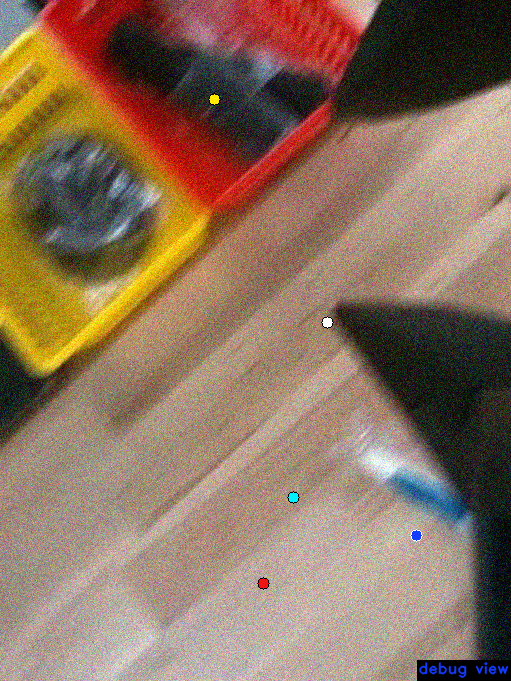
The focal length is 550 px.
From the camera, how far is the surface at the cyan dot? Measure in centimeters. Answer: 30.1 centimetres
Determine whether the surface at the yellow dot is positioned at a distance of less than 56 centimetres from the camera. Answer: yes
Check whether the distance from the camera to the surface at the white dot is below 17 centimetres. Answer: no
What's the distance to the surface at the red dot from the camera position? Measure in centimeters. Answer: 30.3 centimetres
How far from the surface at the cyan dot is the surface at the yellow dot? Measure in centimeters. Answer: 21.9 centimetres
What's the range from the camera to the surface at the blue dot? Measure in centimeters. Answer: 28.9 centimetres
